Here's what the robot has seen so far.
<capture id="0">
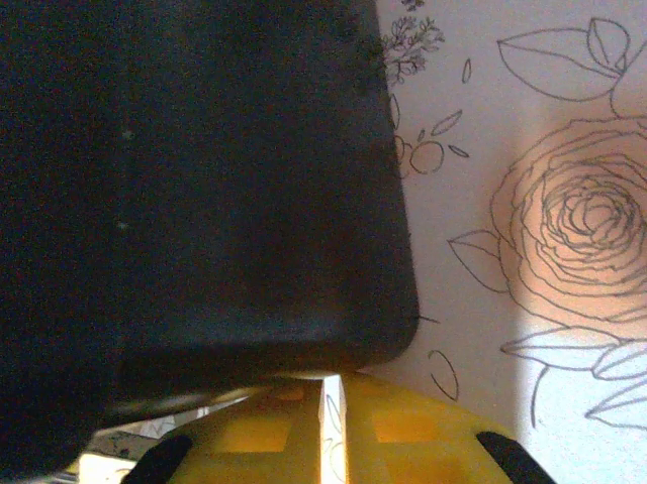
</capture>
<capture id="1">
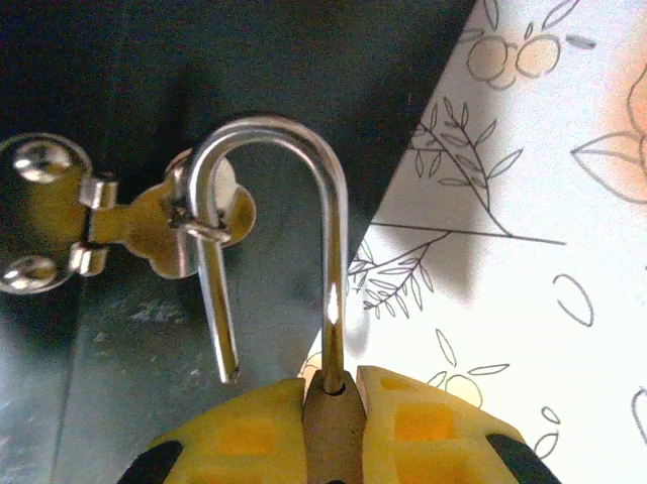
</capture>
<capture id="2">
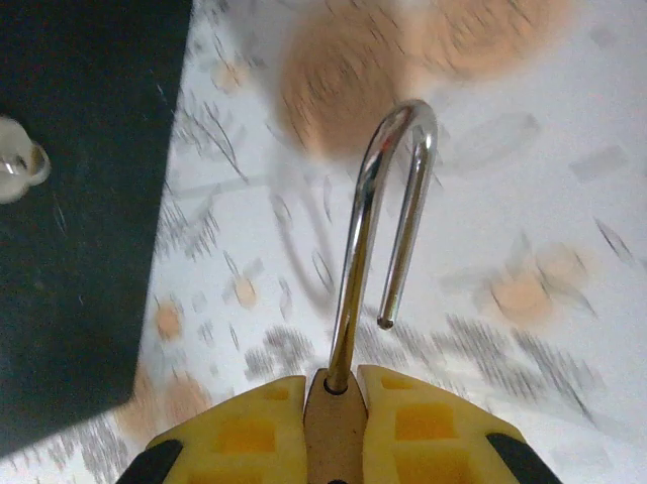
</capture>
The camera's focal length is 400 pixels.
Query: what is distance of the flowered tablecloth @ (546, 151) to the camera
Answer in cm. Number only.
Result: 8.8
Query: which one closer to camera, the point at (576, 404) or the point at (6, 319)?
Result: point at (576, 404)
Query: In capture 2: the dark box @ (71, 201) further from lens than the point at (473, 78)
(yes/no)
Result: yes
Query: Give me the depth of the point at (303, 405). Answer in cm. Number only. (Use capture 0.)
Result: 7.3
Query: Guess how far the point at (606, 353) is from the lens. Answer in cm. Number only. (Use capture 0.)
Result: 7.0
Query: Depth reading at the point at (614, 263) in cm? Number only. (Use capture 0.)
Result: 7.1
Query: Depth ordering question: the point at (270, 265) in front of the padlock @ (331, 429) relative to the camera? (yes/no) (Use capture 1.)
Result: no
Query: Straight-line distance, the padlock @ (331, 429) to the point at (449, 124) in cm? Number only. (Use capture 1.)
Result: 7.3
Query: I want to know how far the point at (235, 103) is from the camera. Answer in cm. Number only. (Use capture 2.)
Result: 13.7
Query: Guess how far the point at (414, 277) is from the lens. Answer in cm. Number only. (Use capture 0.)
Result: 9.2
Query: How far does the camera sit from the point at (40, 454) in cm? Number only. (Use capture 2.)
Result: 24.9
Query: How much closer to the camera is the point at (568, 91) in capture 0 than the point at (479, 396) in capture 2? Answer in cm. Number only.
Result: 2.1
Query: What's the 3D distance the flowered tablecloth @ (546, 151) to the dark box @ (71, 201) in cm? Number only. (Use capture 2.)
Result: 14.4
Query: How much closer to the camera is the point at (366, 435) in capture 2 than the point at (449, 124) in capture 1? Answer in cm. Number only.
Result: 2.8
